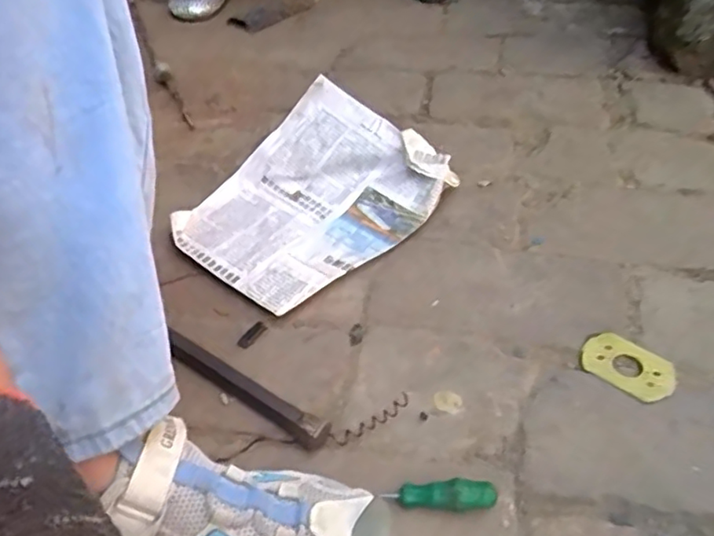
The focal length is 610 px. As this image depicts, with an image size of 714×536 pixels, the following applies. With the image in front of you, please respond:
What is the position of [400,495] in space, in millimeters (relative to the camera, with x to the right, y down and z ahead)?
(32, 168, 452)

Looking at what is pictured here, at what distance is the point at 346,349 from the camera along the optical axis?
1.821 ft

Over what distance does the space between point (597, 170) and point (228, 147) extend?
45.6cm

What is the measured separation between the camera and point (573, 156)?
72.3 cm

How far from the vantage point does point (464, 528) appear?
1.456ft

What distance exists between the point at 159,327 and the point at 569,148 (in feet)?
1.856

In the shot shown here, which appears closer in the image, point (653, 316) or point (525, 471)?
point (525, 471)

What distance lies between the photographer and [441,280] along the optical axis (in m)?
0.598

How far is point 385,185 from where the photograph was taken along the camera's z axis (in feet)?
2.248

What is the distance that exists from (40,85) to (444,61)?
68.1 centimetres

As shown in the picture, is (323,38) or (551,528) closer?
(551,528)

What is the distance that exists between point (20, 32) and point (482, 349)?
1.346 ft

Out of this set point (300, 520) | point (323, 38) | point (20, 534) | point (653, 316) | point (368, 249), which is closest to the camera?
point (20, 534)

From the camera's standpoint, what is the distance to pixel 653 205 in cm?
65.4

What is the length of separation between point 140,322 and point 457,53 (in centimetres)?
69.3

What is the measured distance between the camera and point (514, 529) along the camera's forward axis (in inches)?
17.30

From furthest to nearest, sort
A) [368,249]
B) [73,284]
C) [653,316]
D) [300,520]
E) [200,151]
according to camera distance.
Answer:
[200,151]
[368,249]
[653,316]
[300,520]
[73,284]

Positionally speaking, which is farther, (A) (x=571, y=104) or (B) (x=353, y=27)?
(B) (x=353, y=27)

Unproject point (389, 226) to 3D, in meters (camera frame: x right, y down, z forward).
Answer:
(0.035, -0.044, 0.658)

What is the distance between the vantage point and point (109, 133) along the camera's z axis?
0.342 metres

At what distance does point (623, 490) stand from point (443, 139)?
1.572 feet

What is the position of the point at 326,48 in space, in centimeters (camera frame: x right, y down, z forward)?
(-4.8, -34.5, 96.5)

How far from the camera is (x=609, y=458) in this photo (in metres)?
0.464
